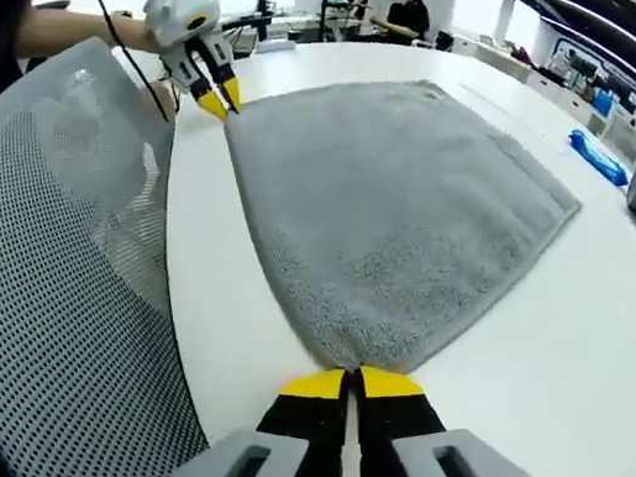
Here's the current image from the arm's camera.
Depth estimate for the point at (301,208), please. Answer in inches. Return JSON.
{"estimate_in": 7.5}
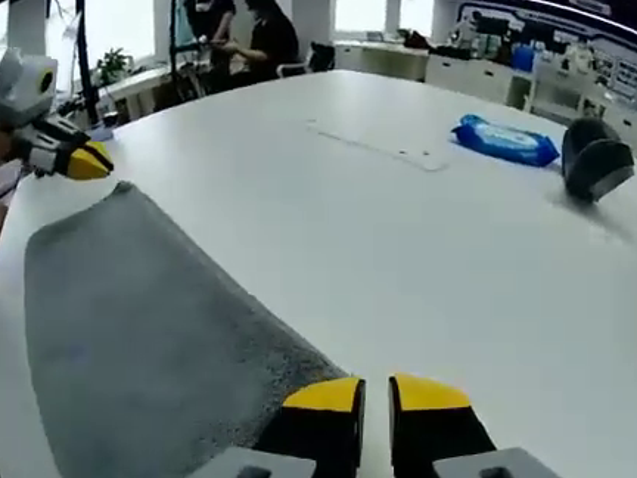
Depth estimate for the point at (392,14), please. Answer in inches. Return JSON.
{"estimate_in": 194.8}
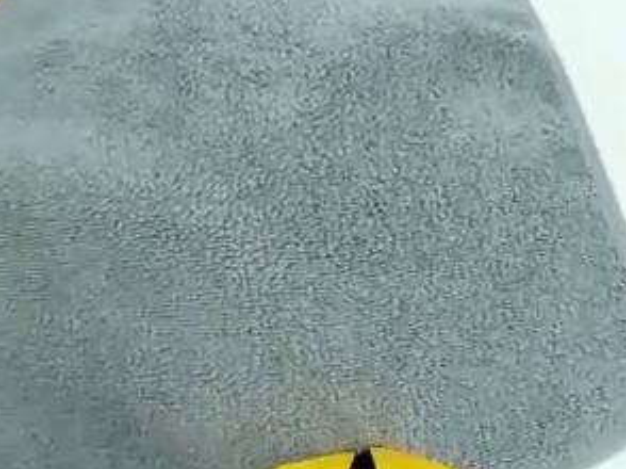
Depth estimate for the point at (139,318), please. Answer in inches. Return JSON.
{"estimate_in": 5.0}
